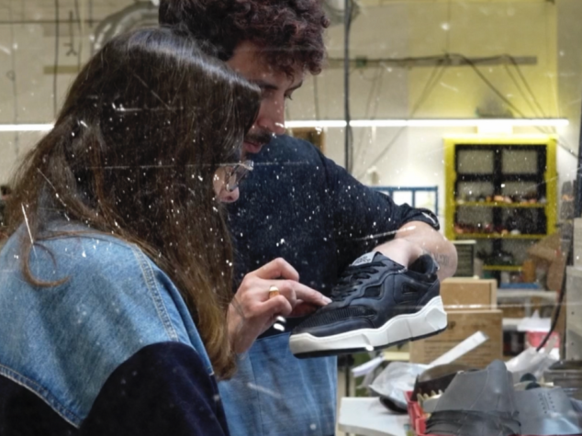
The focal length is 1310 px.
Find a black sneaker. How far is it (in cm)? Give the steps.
Position in the image: (374, 308)
Edges: (291, 343), (438, 282)
Size in pixels = √((438 - 291)² + (343 - 282)²) = 159 px
Real size ≈ 24.2 cm
Depth = focal length · real size / size in pixels = 1310 · 24.2 / 159 = 199.4 cm
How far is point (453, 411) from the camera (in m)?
2.560
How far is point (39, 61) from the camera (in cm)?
208.7
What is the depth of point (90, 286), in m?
1.464
